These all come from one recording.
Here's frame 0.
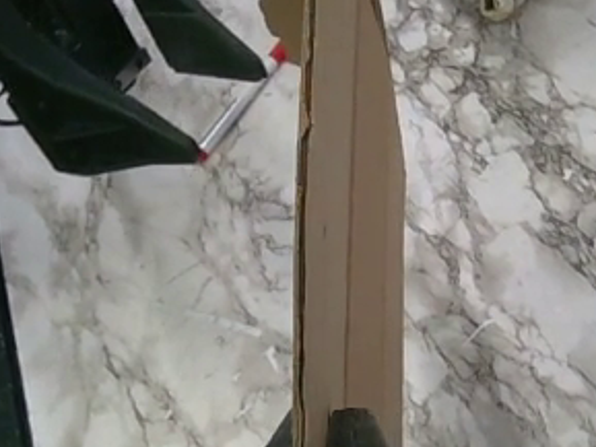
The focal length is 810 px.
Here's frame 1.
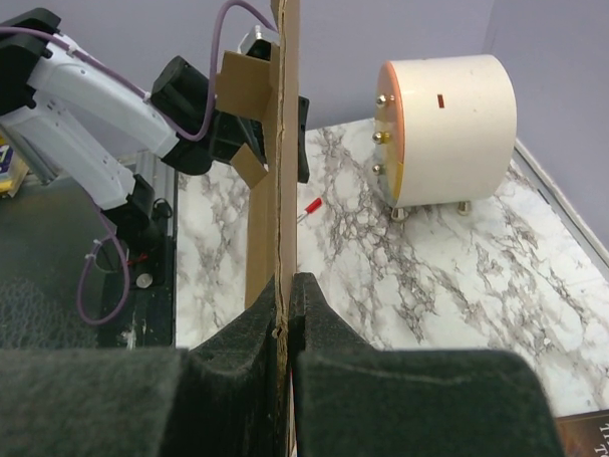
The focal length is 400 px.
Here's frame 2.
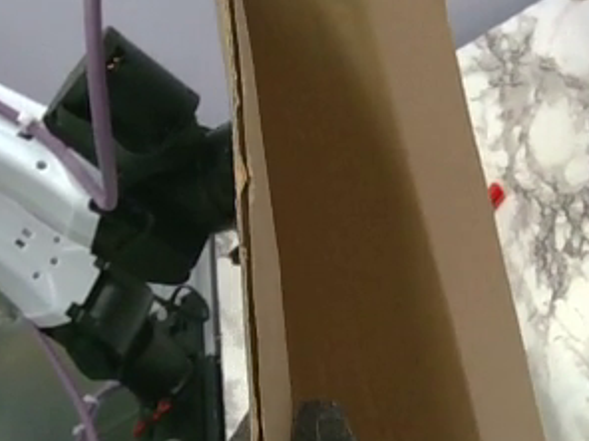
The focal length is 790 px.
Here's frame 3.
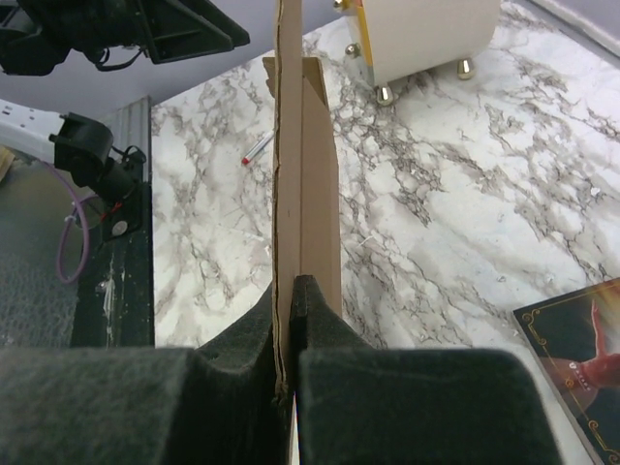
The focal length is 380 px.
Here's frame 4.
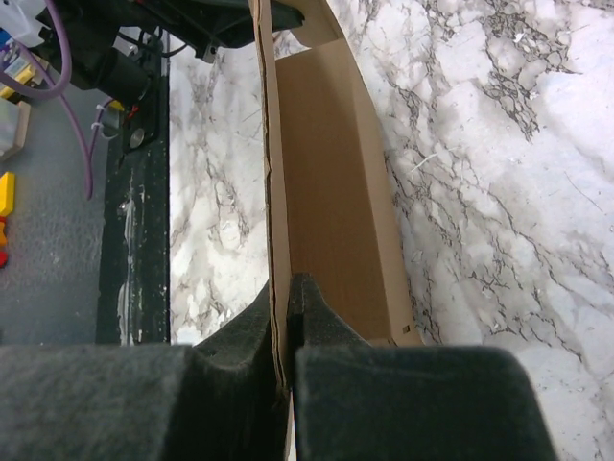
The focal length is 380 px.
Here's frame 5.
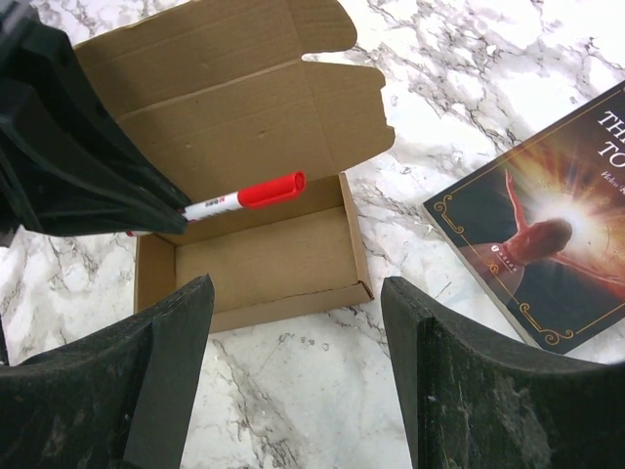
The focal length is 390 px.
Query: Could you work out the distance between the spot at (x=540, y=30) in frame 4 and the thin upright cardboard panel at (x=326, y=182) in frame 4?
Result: 22.9 centimetres
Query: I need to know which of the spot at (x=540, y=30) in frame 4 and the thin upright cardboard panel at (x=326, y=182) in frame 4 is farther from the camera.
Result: the spot at (x=540, y=30) in frame 4
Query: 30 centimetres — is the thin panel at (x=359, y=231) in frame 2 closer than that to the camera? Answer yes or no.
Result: yes
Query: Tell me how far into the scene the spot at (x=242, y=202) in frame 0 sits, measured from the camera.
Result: 59.6 centimetres
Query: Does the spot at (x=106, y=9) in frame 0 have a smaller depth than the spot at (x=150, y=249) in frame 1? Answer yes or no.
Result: yes
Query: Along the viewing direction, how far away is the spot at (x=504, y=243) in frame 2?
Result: 61.4 centimetres
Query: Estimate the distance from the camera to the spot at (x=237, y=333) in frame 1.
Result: 8.7 centimetres
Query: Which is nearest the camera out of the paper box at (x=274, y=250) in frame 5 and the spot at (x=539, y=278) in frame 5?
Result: the spot at (x=539, y=278) in frame 5
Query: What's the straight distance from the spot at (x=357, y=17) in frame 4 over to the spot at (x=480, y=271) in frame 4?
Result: 28.9 centimetres
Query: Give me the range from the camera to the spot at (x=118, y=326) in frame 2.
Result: 63.9 centimetres
